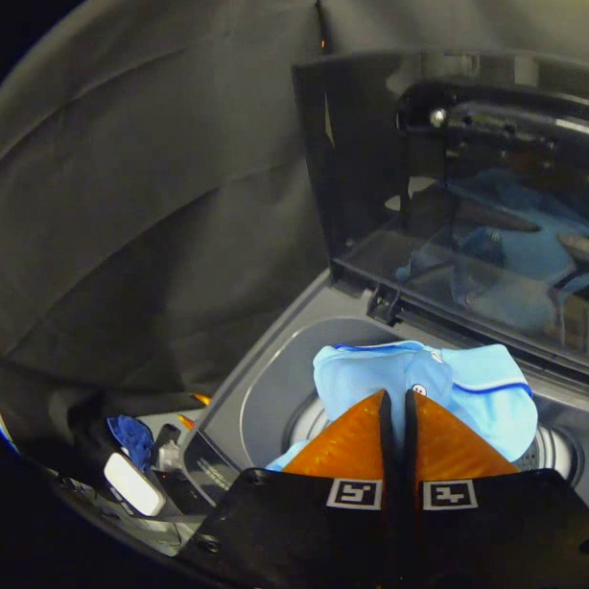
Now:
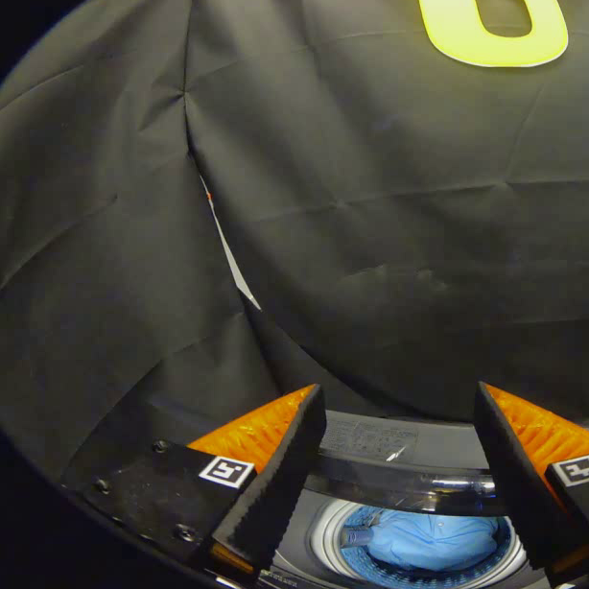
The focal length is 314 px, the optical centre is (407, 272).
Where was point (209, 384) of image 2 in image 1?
[258, 223]
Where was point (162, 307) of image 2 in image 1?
[239, 132]
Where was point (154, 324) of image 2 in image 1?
[224, 148]
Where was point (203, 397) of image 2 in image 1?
[246, 237]
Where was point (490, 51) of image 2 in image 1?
out of view
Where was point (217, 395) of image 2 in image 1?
[261, 238]
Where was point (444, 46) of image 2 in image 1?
out of view
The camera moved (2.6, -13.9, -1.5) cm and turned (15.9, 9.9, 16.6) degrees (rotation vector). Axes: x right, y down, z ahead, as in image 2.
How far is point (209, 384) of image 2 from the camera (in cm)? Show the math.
Match in image 1: (258, 223)
Lens distortion: too large to triangulate
Depth by eye ≈ 57.6 cm
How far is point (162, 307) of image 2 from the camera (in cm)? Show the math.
Match in image 1: (239, 132)
Lens distortion: too large to triangulate
Depth by eye ≈ 48.4 cm
